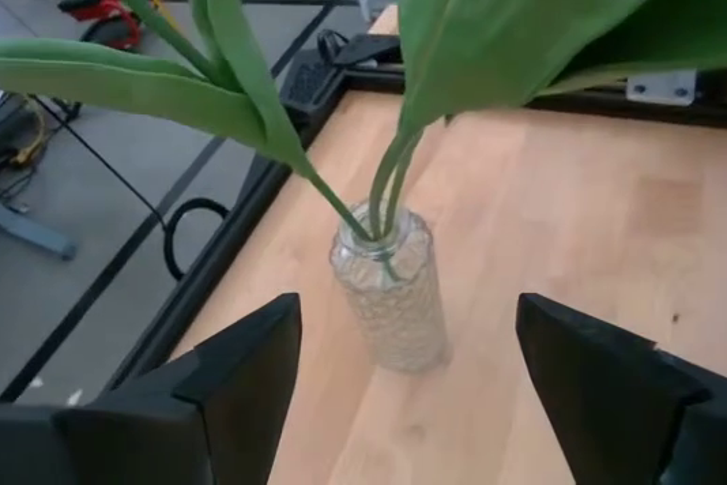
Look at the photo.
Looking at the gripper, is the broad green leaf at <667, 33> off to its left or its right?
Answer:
right
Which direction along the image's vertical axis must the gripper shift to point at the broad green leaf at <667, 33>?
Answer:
up
